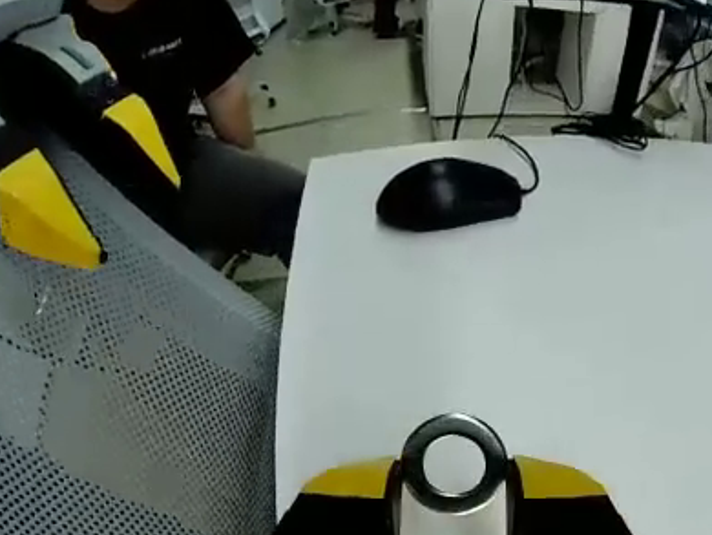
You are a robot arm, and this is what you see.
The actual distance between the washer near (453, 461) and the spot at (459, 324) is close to 9 cm.
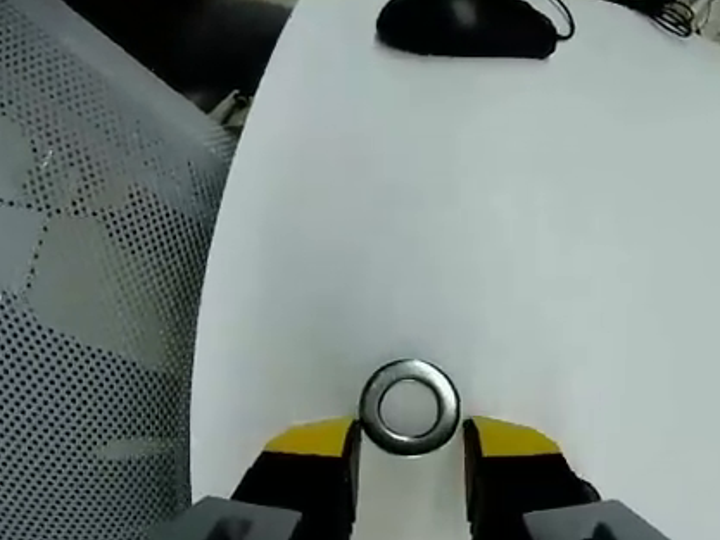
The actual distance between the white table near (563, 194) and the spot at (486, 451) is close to 12 cm.
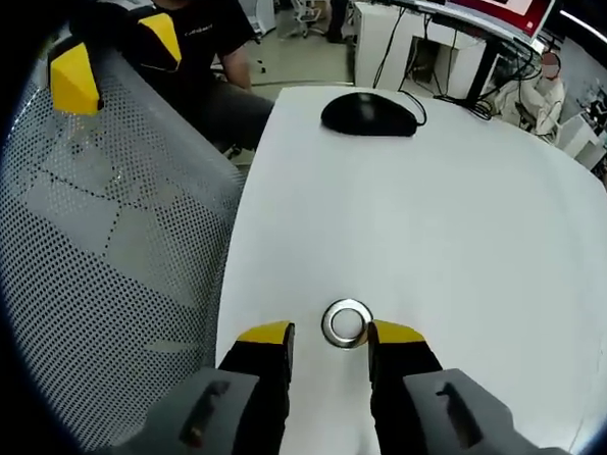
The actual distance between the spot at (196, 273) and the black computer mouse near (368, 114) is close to 23 cm.
